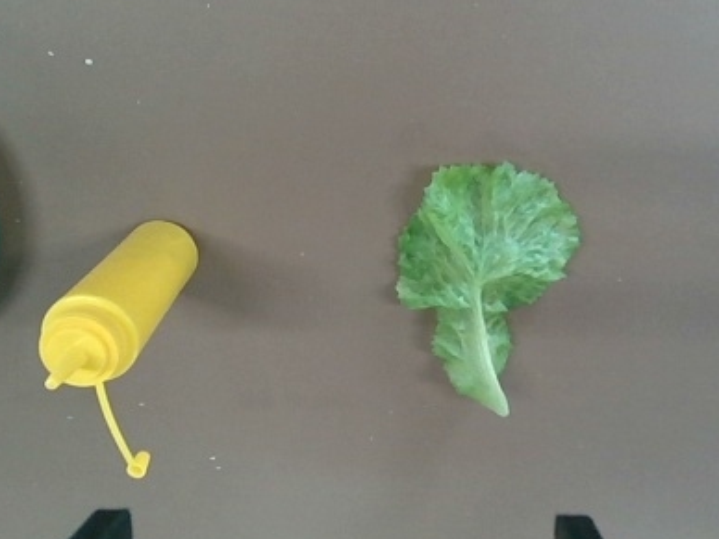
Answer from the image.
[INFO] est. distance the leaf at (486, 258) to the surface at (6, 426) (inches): 14.8
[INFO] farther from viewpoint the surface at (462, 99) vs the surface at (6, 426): surface at (6, 426)
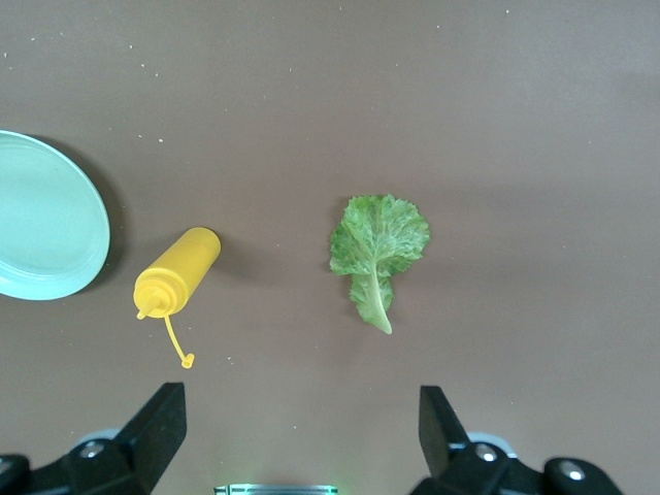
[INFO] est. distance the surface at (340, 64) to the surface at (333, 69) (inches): 0.4
